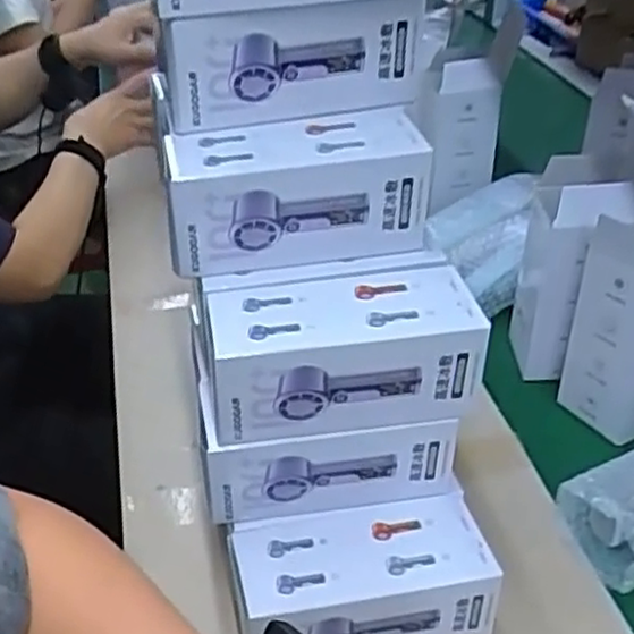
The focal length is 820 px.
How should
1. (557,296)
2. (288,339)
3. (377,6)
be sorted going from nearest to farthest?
1. (288,339)
2. (377,6)
3. (557,296)

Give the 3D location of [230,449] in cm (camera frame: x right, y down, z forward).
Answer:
(-5.5, 8.5, 51.6)

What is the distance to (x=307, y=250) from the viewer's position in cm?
54.8

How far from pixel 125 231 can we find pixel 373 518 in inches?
29.36

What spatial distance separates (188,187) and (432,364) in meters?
0.181

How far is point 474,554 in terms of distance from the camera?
53.8cm

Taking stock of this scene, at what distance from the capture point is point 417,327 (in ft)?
1.634

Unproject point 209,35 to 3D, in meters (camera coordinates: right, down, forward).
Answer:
(-0.069, -0.174, 0.525)

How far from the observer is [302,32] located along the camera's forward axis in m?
0.531

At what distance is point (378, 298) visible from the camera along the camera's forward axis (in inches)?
20.59

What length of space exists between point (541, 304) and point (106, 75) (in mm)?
656

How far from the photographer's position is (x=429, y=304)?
516 mm

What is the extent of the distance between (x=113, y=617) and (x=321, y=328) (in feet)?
0.821

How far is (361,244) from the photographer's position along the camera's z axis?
1.810 ft

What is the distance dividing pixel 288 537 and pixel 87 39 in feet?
2.590

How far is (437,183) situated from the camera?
109.0 cm

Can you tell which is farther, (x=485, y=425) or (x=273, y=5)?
(x=485, y=425)

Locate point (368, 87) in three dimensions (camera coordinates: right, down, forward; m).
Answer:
(0.030, -0.148, 0.563)

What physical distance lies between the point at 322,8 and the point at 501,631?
0.430 metres

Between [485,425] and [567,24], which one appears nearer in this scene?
[485,425]

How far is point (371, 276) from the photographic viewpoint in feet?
1.793

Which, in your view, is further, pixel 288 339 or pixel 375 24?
pixel 375 24

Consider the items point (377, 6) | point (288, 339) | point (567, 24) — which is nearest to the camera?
point (288, 339)
